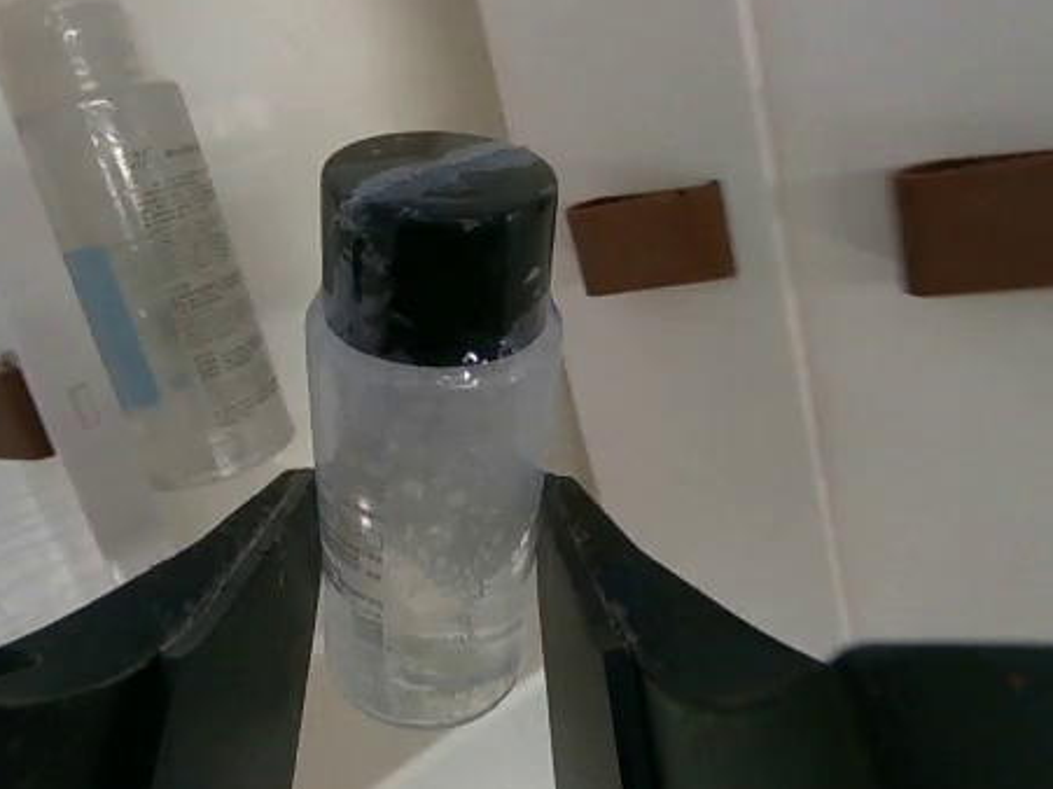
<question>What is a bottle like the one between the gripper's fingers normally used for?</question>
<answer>Holding liquid</answer>
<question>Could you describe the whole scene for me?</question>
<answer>In the middle, a dark gripper holds a clear bottle of liquid upright by its sides. Another clear bottle with printed text and a blue patch lies to the left. Behind them are white panels with brown, tab-like pieces attached.</answer>
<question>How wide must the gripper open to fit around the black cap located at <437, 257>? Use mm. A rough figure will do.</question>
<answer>27</answer>
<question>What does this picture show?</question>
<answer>A dark two-fingered gripper is holding a small clear bottle with a black cap in front of white surfaces with brown tabs.</answer>
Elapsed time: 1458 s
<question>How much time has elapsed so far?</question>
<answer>1458 s</answer>
